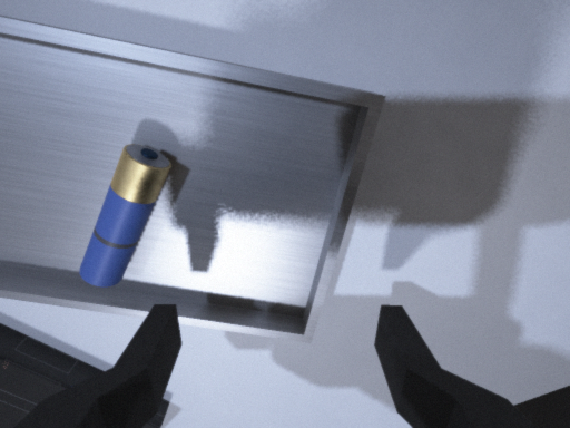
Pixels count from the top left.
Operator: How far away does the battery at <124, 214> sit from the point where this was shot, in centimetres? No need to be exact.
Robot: 10
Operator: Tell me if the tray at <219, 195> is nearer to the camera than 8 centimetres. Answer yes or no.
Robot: No.
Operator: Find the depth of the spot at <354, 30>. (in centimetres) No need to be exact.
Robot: 9
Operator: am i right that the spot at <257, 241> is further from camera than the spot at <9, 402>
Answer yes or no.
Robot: No.
